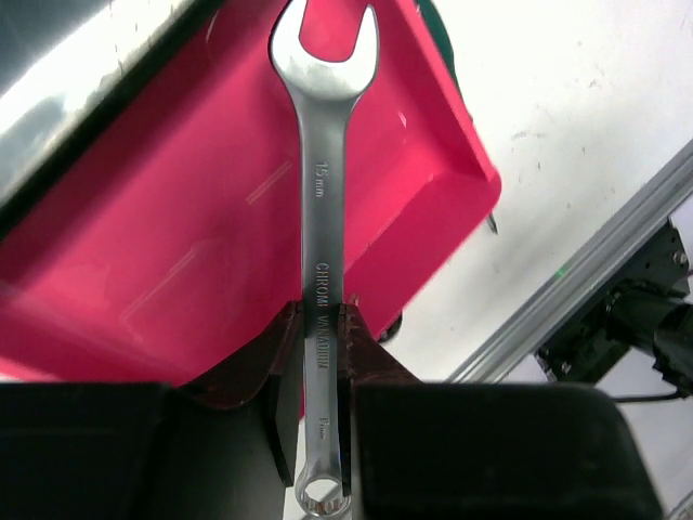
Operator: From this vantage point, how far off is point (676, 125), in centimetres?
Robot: 41.0
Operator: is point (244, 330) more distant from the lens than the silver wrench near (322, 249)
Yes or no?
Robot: Yes.
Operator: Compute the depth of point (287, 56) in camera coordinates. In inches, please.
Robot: 4.6
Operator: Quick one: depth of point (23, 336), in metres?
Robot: 0.138
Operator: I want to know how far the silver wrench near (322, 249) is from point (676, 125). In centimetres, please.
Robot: 45.3
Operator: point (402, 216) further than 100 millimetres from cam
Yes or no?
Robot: Yes.
